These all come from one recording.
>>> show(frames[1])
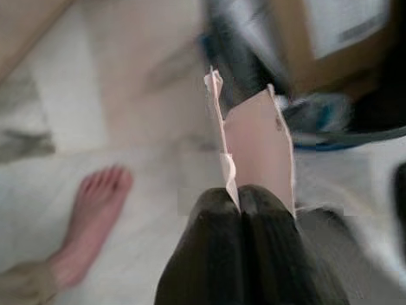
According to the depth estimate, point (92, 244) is 0.614 metres from the camera.
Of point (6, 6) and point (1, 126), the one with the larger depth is point (1, 126).
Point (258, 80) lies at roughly 0.435 metres from the camera.
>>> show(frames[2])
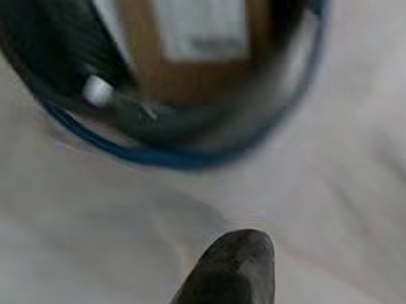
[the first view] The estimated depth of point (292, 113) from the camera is 0.457 metres.
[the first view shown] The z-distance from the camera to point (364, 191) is 0.593 metres.
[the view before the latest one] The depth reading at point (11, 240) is 0.694 metres.
